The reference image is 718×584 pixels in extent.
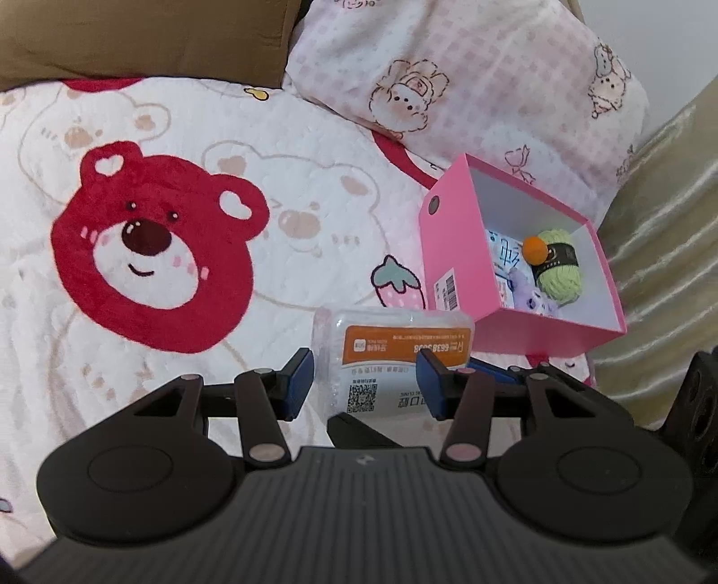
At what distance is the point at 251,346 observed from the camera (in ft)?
0.90

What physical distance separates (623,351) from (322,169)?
0.77 m

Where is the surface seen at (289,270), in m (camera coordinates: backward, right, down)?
(-0.329, -0.073, -0.006)

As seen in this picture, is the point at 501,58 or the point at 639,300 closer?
the point at 501,58

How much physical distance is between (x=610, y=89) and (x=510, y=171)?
0.861 ft

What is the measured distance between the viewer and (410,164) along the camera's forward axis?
0.49 m

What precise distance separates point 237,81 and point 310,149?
16.7cm

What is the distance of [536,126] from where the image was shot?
447mm

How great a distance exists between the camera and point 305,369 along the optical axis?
130 mm

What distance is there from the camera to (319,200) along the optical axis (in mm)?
386

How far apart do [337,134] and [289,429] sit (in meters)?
0.38

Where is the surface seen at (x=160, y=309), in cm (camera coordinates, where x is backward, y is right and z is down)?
(-25.2, -17.4, 2.8)

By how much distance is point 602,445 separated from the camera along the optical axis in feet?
0.17

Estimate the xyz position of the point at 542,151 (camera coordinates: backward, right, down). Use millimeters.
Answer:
(-465, 295, -205)

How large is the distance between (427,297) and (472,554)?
1.155 feet

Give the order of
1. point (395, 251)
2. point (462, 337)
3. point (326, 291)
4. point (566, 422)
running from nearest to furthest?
point (566, 422)
point (462, 337)
point (326, 291)
point (395, 251)

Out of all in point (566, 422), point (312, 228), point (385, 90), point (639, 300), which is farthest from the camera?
point (639, 300)

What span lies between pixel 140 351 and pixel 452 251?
31.6 centimetres

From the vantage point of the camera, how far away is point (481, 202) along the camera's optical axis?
0.44m

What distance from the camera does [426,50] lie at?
39.6 centimetres

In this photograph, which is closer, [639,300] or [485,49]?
[485,49]

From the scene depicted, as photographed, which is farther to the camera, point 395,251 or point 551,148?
point 551,148

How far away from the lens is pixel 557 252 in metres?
0.45
